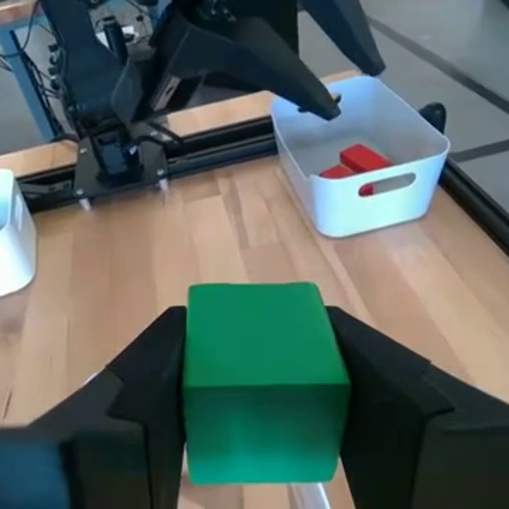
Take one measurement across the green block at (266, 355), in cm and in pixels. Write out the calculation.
Physical size ~ 4.1 cm
Edges: (266, 283), (266, 482)
Size in pixels = 482 - 283 = 199 px
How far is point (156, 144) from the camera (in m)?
0.65
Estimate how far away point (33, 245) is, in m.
0.55
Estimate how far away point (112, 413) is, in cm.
5.9
